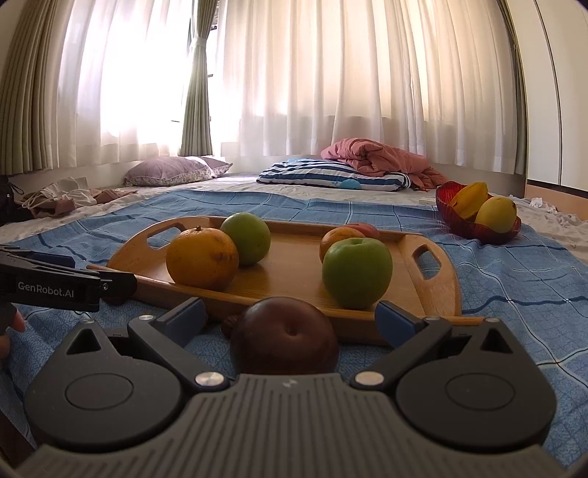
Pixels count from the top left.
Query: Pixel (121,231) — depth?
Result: 43.7 centimetres
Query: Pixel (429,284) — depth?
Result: 23.8 centimetres
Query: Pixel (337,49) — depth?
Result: 147.0 centimetres
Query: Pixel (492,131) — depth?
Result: 134.7 centimetres
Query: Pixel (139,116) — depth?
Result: 132.6 centimetres
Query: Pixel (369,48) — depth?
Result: 141.3 centimetres
